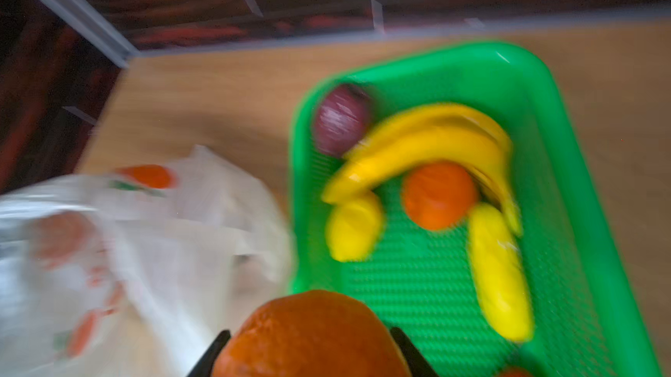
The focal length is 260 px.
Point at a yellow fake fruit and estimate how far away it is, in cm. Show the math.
Pixel: (355, 219)
Opposite edges: (346, 200), (365, 257)
Size in the image = √((365 − 346)² + (257 − 200)²) = 60 px
True size ≈ 6.6 cm
Depth = focal length × true size ÷ size in the image = 260 × 6.6 ÷ 60 = 28.6 cm
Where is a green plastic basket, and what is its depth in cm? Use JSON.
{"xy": [590, 355], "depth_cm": 20.1}
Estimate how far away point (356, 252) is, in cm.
29.9
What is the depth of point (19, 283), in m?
0.198
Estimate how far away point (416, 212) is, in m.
0.288
